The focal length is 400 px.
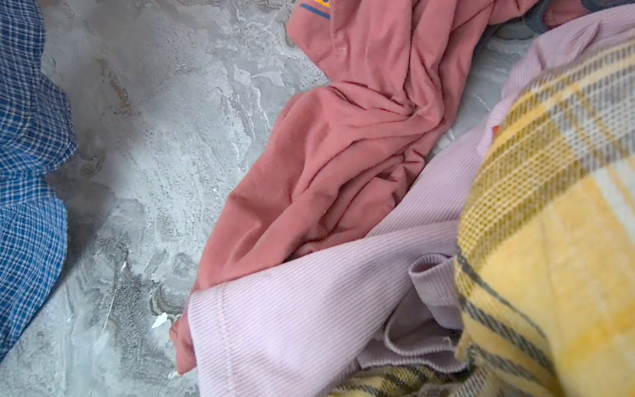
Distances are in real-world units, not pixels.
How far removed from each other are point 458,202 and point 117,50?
435mm

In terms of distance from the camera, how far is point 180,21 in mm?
442

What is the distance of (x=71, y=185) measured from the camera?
394 millimetres

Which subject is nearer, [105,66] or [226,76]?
[226,76]

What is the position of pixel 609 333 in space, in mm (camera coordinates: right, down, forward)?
(52, 23, 66)

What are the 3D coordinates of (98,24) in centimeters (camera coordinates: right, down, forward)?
(-26.4, -20.0, 52.5)

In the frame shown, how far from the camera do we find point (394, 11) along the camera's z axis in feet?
0.666

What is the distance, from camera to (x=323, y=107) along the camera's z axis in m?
0.239

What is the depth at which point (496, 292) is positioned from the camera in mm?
89

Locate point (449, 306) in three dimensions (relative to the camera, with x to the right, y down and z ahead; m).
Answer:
(0.056, 0.043, 0.163)

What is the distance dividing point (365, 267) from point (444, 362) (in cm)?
5.6

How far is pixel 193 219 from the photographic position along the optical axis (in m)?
0.306

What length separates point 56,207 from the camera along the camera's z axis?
0.337m

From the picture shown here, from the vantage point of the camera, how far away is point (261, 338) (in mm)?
175

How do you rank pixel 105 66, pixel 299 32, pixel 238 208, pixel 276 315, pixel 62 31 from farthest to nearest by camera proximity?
pixel 62 31 > pixel 105 66 > pixel 299 32 > pixel 238 208 > pixel 276 315

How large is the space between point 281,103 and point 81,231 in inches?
7.78

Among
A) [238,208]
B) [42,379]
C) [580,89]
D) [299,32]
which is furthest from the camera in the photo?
[42,379]

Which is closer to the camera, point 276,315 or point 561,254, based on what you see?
point 561,254

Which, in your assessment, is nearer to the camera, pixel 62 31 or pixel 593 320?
pixel 593 320

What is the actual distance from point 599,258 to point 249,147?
0.877 feet

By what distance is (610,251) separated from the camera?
70mm

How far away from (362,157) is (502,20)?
111 millimetres

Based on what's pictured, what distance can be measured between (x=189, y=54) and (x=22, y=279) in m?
0.228
